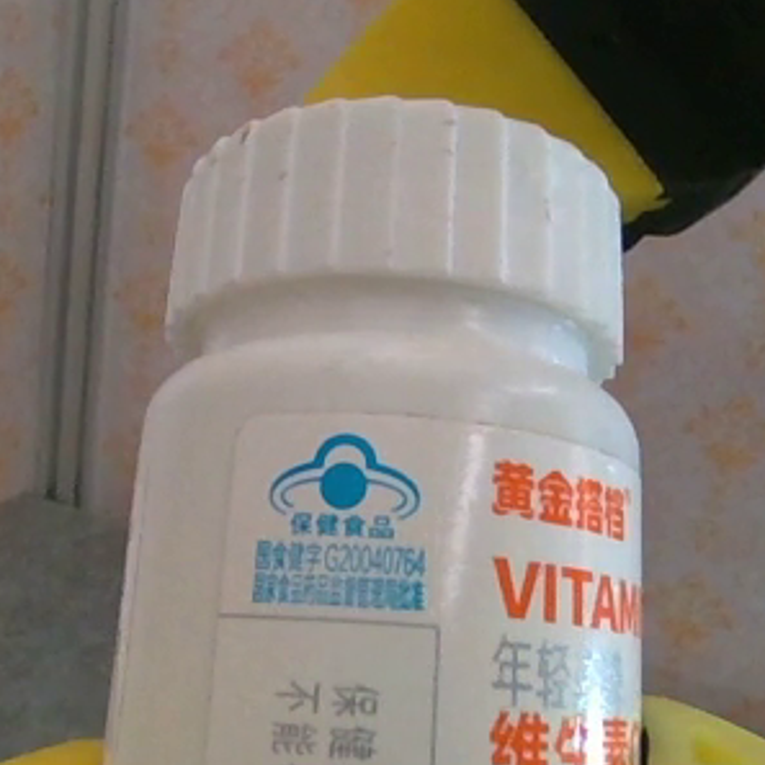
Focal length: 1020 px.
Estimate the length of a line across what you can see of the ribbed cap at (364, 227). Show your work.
Physical span ≈ 3.7 cm
Endpoints: (182, 212), (618, 249)
Span in the image = √((618 - 182)² + (249 - 212)²) = 438 px
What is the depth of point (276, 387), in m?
0.071
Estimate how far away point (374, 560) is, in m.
0.066
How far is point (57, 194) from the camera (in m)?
0.739
